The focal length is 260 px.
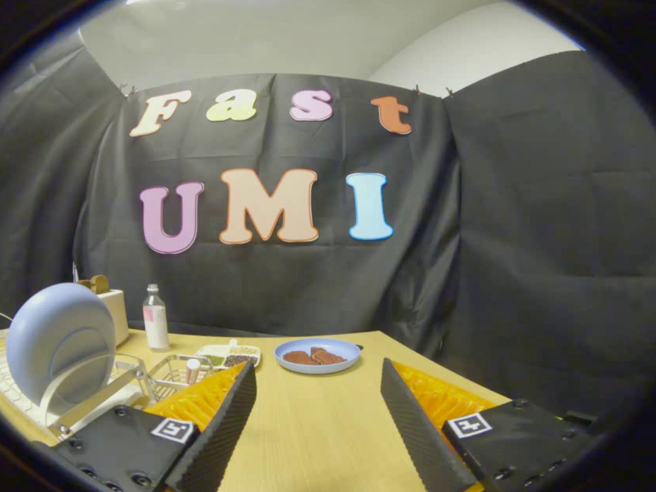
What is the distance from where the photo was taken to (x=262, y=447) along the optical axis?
0.217 meters

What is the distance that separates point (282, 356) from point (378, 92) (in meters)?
1.390

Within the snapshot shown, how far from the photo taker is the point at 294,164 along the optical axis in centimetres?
96.8

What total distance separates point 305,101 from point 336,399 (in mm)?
1272

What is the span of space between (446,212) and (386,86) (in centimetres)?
86.5

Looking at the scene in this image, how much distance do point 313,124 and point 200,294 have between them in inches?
36.57

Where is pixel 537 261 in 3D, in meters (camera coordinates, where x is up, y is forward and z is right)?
(-0.039, 0.622, 0.674)

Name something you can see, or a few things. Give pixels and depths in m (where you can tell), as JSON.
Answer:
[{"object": "bottle", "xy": [155, 317], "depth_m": 0.508}, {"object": "plate", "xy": [59, 341]}, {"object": "dish rack", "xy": [86, 399]}, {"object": "small wire basket", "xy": [177, 371]}]

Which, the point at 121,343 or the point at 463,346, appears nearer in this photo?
the point at 121,343

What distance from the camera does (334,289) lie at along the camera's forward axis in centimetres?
91.1

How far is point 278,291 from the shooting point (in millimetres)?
902

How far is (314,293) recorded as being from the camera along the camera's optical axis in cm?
90.9

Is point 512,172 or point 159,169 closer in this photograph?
point 512,172

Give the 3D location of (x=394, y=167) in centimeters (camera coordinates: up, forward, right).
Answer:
(38.6, 101.9, 28.1)

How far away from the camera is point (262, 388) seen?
38.9cm

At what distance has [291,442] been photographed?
9.27 inches

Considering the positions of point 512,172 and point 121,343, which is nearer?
point 121,343

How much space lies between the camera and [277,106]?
0.994 metres
